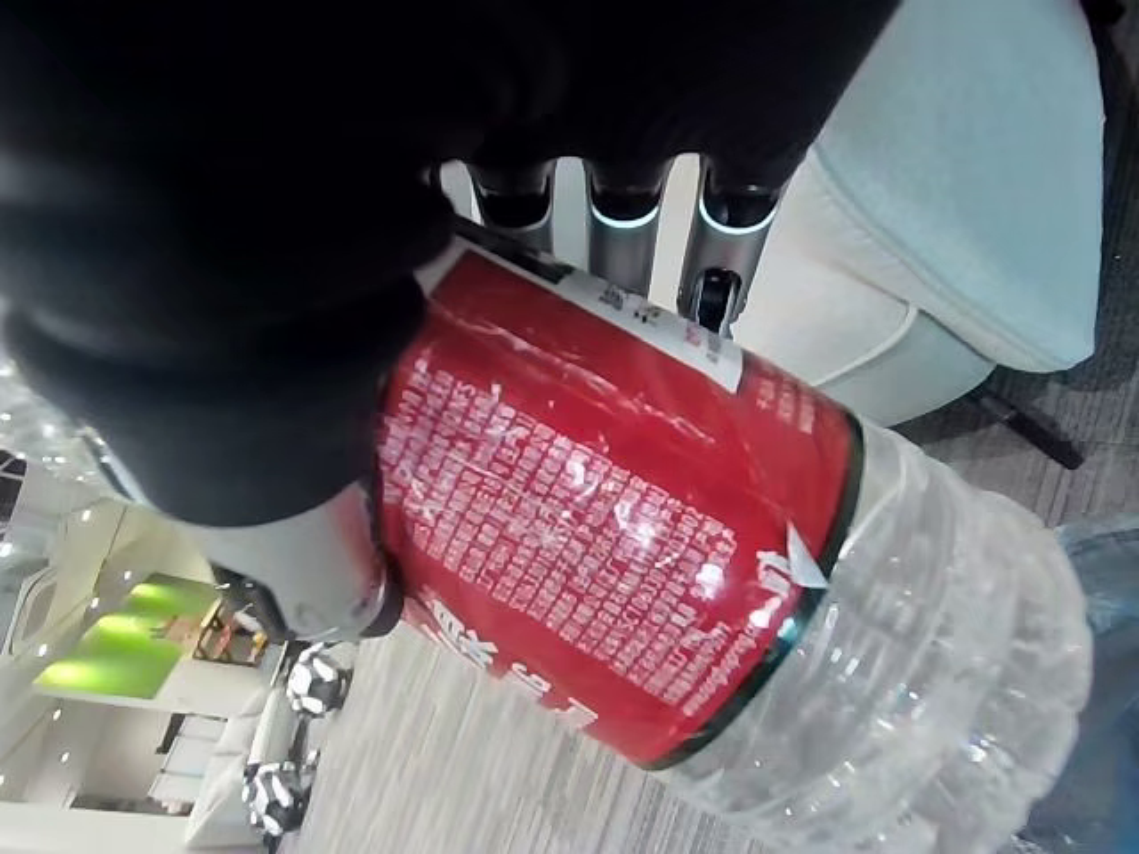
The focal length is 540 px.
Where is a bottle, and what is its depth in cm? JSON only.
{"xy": [725, 573], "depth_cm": 7.1}
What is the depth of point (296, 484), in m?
0.061
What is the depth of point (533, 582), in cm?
7.5
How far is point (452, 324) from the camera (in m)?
0.075
